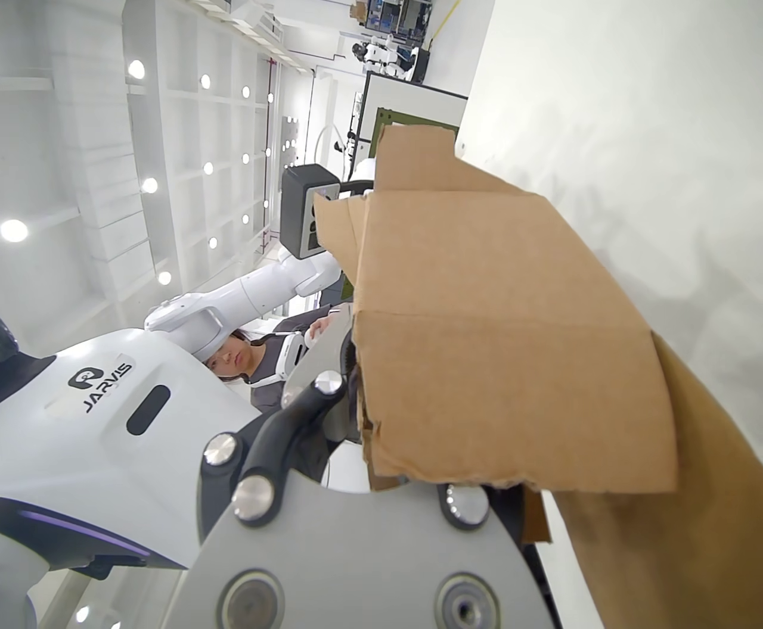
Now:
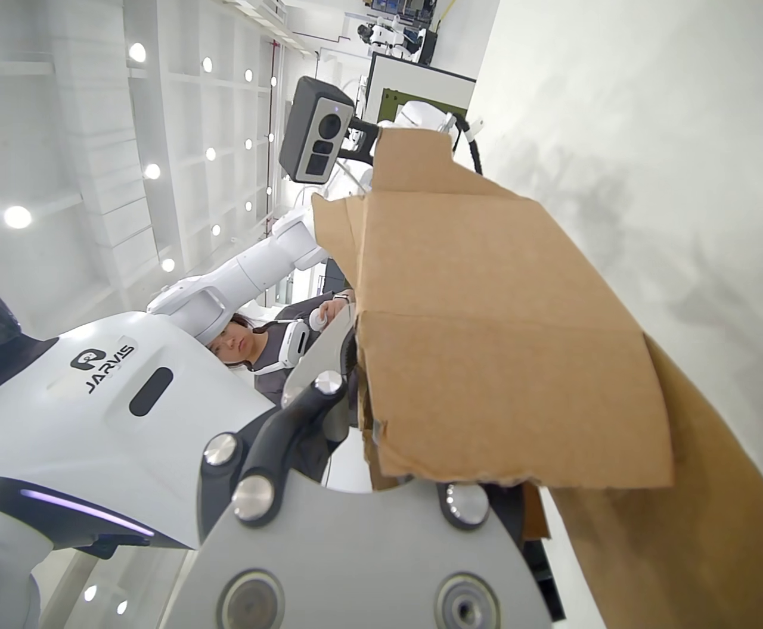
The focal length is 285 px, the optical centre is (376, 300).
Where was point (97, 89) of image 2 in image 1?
[96, 105]
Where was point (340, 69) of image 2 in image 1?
[335, 86]
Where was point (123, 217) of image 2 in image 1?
[120, 231]
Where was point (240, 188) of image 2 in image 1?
[237, 201]
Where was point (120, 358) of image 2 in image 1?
[118, 377]
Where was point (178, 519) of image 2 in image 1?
[175, 539]
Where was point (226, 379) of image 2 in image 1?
[222, 394]
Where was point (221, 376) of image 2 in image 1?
[217, 392]
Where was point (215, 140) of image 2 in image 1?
[213, 155]
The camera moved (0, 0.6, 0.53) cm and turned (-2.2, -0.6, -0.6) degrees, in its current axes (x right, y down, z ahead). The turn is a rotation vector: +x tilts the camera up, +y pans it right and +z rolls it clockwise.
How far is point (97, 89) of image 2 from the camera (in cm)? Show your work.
Same point in image 1: (96, 105)
Lens distortion: too large to triangulate
Estimated depth: about 335.2 cm
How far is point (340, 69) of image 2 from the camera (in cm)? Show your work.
Same point in image 1: (335, 86)
Lens distortion: too large to triangulate
Estimated depth: about 527.8 cm
